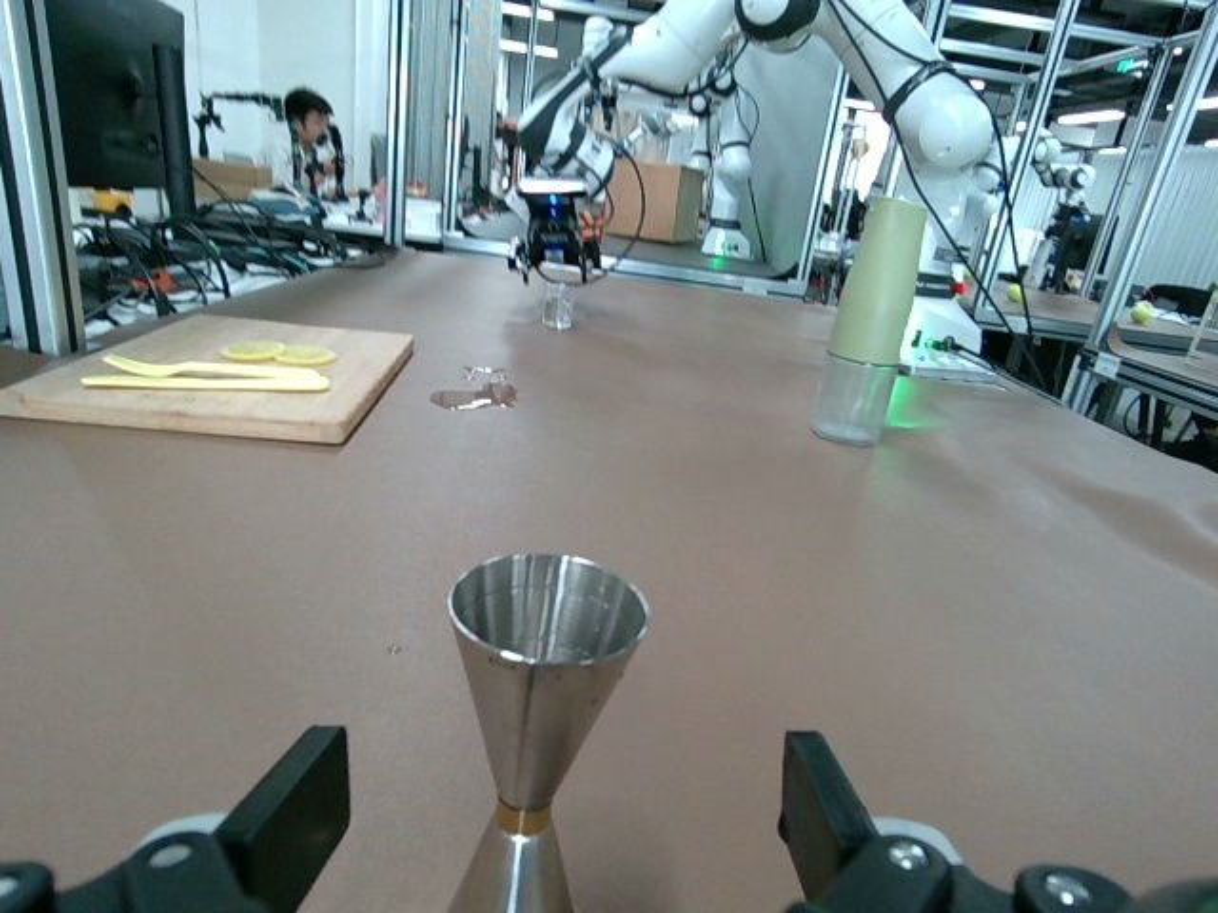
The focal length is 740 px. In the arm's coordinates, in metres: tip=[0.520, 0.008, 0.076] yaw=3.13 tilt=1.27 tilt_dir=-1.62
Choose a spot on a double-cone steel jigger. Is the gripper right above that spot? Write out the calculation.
Double-cone steel jigger: pixel (545, 714)
Spot straight below the gripper: (569, 743)
Gap right in the picture ~ -0.006 m
Gap up in the picture ~ 0.000 m
Picture right, in the arm's axes = (cos(yaw), sin(yaw)) = (cos(3.13), sin(3.13)) = (-1.000, 0.012)
Picture up, in the arm's axes = (-sin(yaw), cos(yaw)) = (-0.012, -1.000)
Move = gap right * picture right + gap up * picture up = -0.006 * (-1.000, 0.012) + 0.000 * (-0.012, -1.000) = (0.006, 0.000) m
New position = tip + move = (0.520, 0.008) + (0.006, 0.000) = (0.526, 0.008) m
Length of the move = sqrt(0.006**2 + 0.000**2) = 0.006 m
Lined up (within 0.02 m)? 0.006 < 0.02, so yes
